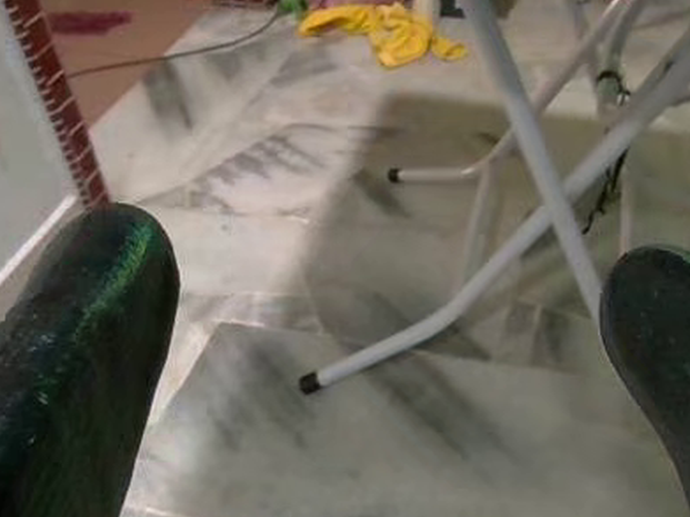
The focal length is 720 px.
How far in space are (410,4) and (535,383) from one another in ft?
3.370

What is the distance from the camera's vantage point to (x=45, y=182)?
3.741 ft

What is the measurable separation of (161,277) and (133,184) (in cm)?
131.3

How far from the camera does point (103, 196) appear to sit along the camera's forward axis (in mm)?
1263

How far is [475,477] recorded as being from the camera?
902mm

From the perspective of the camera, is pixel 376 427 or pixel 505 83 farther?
pixel 376 427

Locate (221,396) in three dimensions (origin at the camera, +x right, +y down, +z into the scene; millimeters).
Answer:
(-172, 191, 1006)

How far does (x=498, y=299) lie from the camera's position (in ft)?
3.563

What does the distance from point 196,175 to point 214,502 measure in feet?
2.147

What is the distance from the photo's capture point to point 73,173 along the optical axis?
1178 millimetres

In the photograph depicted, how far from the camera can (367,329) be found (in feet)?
3.502

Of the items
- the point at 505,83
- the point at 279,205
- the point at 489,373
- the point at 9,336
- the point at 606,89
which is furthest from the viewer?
the point at 279,205

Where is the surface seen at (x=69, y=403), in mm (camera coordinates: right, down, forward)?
(-25, 13, 66)

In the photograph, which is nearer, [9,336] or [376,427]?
[9,336]

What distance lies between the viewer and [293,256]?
1.183 meters

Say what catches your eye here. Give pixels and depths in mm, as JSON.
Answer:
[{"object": "yellow cloth", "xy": [390, 30], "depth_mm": 1611}]

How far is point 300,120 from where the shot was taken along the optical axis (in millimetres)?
1450

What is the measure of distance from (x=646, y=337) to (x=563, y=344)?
0.970m
